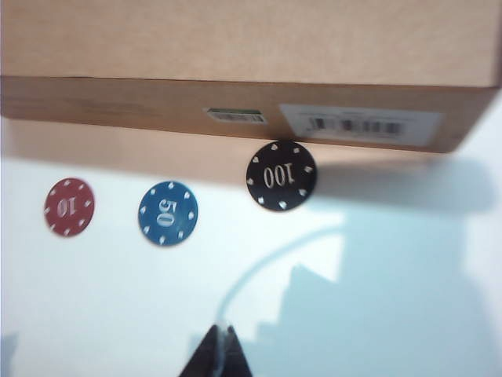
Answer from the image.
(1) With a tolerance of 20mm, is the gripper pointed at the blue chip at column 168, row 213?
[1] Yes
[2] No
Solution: 2
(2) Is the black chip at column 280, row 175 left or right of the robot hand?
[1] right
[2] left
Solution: 1
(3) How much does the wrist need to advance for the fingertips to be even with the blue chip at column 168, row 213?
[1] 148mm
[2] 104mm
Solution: 2
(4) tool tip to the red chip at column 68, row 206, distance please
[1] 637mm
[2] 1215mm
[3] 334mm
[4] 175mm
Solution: 4
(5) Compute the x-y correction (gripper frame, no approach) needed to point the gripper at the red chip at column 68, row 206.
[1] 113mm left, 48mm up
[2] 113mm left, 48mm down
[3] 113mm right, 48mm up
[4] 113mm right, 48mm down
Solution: 2
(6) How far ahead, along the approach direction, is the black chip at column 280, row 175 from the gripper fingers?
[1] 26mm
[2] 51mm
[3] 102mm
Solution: 3
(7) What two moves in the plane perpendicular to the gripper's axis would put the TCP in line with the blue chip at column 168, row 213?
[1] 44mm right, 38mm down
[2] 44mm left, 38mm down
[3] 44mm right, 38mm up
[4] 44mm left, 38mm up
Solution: 2
